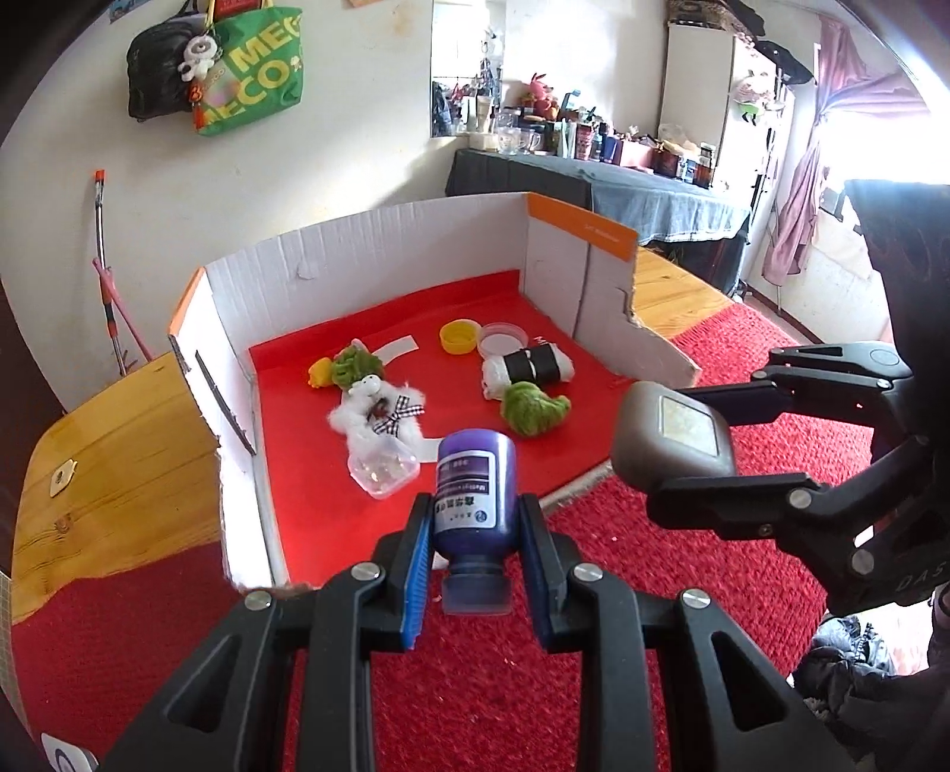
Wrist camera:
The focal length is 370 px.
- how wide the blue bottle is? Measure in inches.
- ~1.0 inches.
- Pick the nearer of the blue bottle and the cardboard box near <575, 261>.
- The blue bottle.
